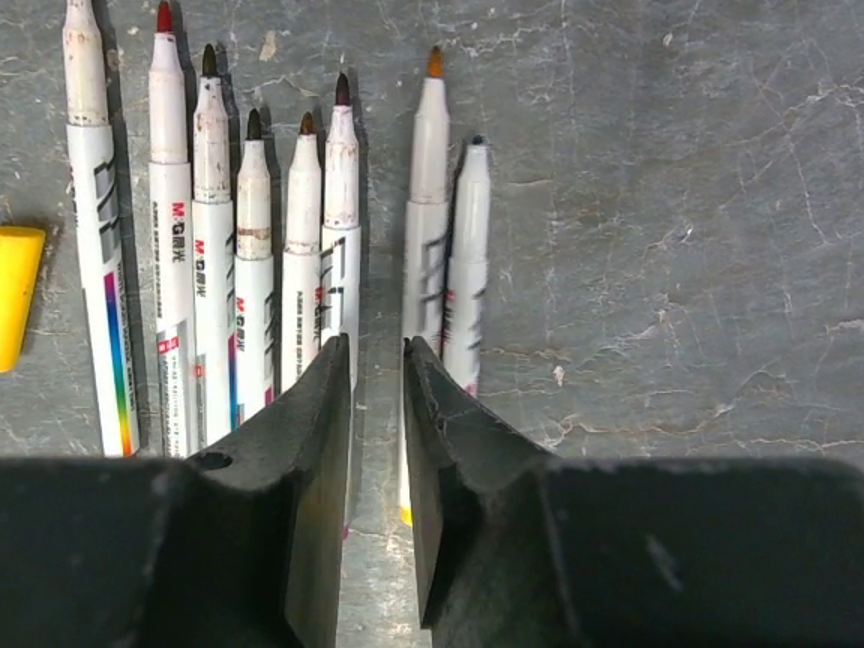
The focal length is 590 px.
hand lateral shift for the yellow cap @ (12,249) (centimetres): left: 9.0
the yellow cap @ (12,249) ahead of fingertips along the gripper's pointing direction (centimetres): 1.7
